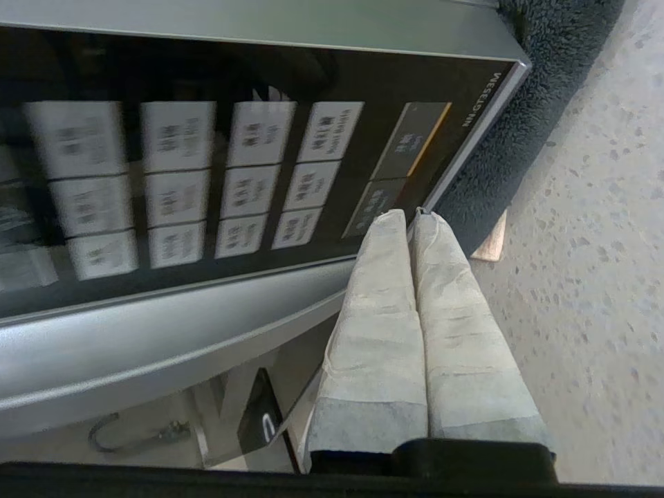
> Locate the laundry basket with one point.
Laundry basket not visible.
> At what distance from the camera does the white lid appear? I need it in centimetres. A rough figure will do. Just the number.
No white lid visible.
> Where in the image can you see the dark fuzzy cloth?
(541, 69)
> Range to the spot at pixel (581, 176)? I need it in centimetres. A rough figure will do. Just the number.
15
